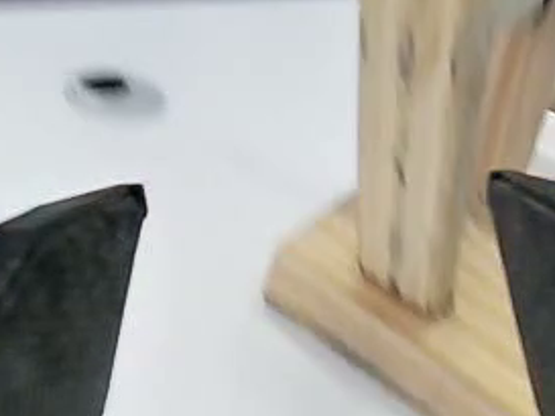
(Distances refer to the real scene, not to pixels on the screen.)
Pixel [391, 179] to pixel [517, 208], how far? 10.0 centimeters.
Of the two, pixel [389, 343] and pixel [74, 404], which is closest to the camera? Pixel [74, 404].
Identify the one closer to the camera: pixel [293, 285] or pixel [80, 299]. Pixel [80, 299].
